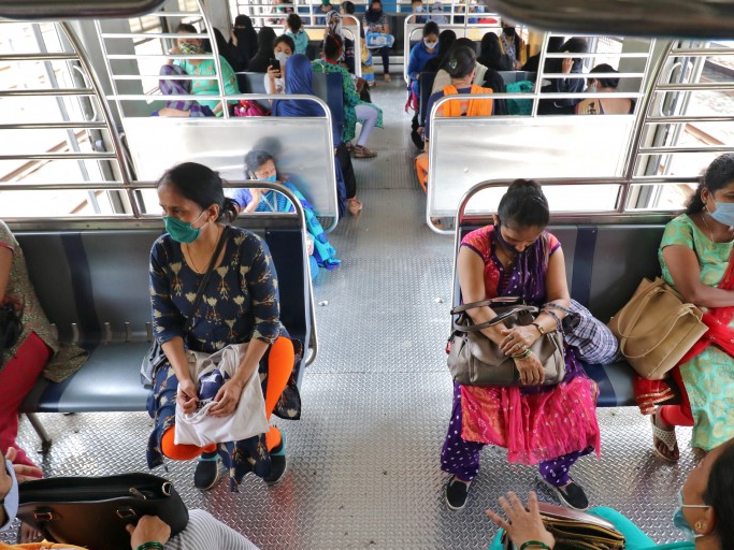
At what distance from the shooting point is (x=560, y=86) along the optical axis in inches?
245

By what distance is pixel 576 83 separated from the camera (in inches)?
236

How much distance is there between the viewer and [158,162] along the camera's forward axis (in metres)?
4.88

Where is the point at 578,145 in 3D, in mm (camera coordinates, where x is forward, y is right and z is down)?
(4528, 1816, -1104)

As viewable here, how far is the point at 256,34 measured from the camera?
8.49m

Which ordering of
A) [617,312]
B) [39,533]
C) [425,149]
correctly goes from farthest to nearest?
[425,149]
[617,312]
[39,533]

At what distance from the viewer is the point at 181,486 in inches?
107

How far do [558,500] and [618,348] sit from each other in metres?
0.83

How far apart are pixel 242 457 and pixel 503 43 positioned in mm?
6828

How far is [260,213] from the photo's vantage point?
2.73 meters

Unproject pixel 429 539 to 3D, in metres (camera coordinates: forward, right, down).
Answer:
(2.39, 0.29, 1.24)

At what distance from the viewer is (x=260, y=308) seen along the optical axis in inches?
94.4

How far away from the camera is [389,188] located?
621 cm

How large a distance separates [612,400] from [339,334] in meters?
1.91

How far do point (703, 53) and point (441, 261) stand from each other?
8.23 ft

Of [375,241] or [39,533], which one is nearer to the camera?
[39,533]

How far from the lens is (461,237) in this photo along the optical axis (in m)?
2.86

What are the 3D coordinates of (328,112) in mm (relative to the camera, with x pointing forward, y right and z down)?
(4336, -314, -1318)

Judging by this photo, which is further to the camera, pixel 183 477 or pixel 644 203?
pixel 644 203

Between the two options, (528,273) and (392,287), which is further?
(392,287)

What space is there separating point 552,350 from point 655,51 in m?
2.63

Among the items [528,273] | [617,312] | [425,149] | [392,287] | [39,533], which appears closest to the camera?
[39,533]

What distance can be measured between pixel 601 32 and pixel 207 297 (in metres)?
2.04
